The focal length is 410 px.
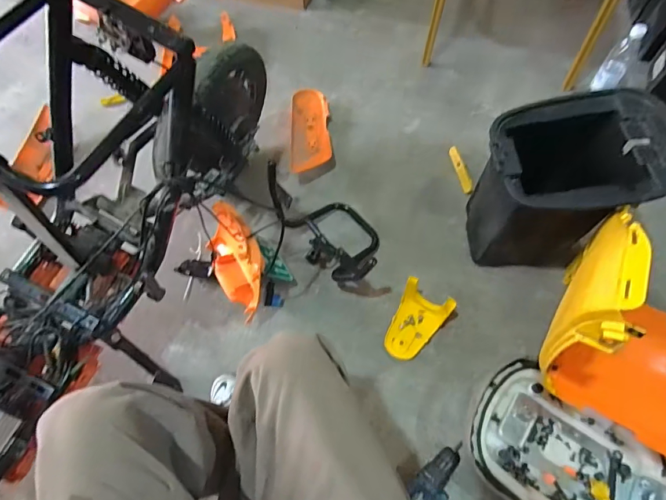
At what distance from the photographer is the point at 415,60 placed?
133.9 cm

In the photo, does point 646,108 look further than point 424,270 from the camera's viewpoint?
No

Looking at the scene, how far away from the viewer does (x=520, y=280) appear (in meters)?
0.978

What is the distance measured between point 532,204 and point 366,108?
69.3cm

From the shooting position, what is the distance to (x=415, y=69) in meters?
1.324

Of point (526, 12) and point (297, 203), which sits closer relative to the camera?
point (297, 203)

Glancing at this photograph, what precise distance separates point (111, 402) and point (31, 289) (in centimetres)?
41.8

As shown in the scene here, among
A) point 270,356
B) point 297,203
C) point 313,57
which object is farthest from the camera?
point 313,57

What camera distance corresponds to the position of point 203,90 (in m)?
0.789

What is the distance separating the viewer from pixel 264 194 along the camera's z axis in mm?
1050

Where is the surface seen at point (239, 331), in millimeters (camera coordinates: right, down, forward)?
(-214, 185, 923)

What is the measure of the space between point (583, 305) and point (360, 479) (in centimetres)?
32.9

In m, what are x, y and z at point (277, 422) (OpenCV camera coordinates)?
(-0.061, 0.192, 0.451)

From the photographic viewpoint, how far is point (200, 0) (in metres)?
1.430

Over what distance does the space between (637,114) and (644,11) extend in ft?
3.006

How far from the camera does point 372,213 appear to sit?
3.575ft

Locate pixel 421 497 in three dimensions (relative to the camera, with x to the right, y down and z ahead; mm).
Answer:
(159, 446, 730)

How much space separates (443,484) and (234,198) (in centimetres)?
77.9

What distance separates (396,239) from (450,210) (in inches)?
6.33

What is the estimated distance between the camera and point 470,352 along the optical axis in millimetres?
886

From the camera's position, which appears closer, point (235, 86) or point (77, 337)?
point (77, 337)

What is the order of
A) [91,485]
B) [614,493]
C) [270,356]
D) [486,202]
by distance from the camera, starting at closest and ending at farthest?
1. [91,485]
2. [270,356]
3. [614,493]
4. [486,202]

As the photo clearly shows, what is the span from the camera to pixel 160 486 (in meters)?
0.414
